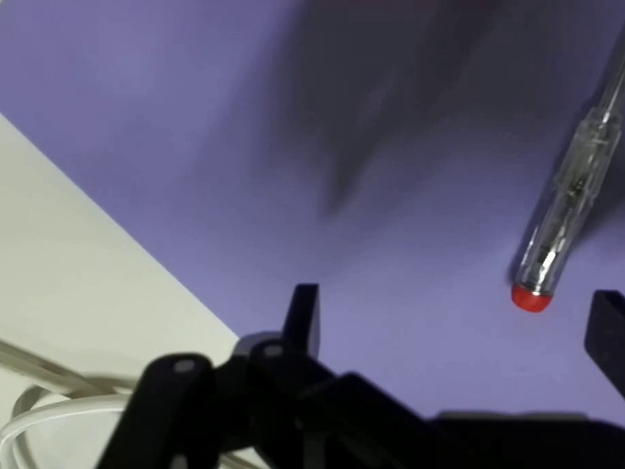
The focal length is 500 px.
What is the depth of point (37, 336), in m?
0.26
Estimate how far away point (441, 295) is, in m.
0.21
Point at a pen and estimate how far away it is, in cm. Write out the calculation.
Position in the image: (568, 202)
Endpoints: (564, 143), (611, 163)
Apparent size = √((611 − 564)² + (163 − 143)²) = 51 px
True size ≈ 1.7 cm
Distance from the camera = focal length × true size ÷ apparent size = 500 × 1.7 ÷ 51 = 16.7 cm
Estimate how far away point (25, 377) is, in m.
0.26
